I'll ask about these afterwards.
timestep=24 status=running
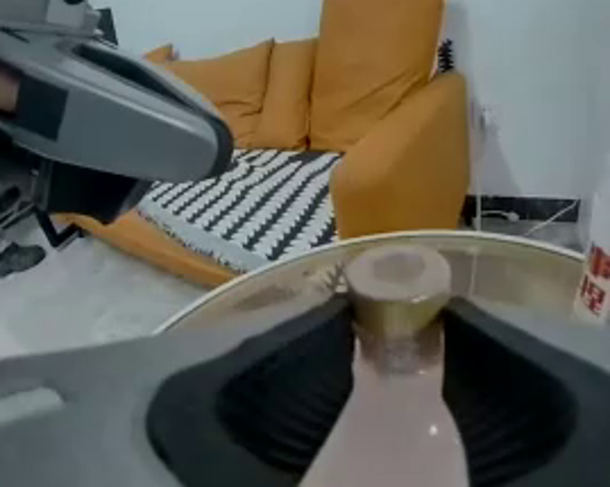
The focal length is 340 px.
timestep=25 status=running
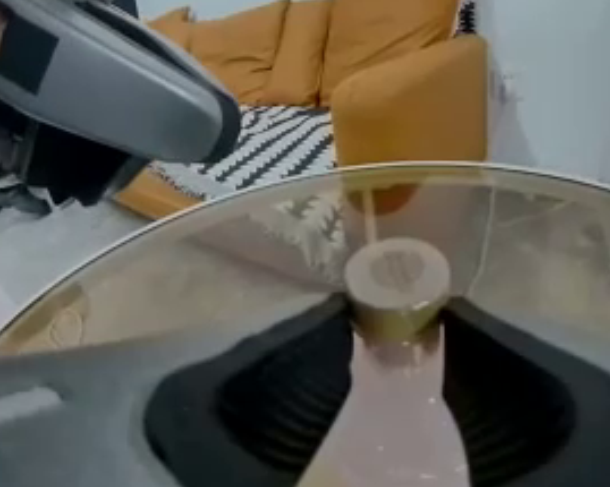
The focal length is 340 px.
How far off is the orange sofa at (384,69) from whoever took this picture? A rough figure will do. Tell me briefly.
Estimated at 45 cm.
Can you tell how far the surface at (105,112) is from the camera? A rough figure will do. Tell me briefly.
10 cm, roughly.
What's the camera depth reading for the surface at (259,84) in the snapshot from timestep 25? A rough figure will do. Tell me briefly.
Roughly 103 cm from the viewpoint.
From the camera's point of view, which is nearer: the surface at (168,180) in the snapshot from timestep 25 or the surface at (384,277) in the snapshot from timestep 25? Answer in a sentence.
The surface at (384,277) in the snapshot from timestep 25 is closer to the camera.
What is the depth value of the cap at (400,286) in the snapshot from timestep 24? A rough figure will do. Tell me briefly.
About 11 cm from the camera.
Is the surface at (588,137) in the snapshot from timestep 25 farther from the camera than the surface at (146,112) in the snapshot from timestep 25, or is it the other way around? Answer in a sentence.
That would be the surface at (588,137) in the snapshot from timestep 25.
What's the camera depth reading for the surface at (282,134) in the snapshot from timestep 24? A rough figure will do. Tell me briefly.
Looks like 104 cm.
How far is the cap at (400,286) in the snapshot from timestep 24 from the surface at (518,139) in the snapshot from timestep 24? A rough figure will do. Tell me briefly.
Looks like 108 cm.
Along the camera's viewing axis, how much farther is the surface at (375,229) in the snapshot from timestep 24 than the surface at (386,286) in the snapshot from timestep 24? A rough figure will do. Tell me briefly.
Around 44 cm deeper.
